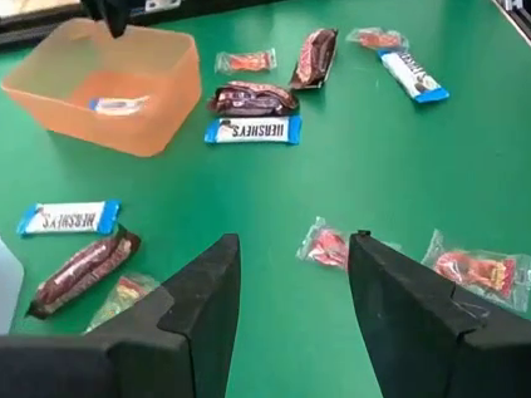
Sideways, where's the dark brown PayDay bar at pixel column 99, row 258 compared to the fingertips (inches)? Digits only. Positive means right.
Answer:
-5.3
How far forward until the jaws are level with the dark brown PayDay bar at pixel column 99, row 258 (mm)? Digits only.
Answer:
181
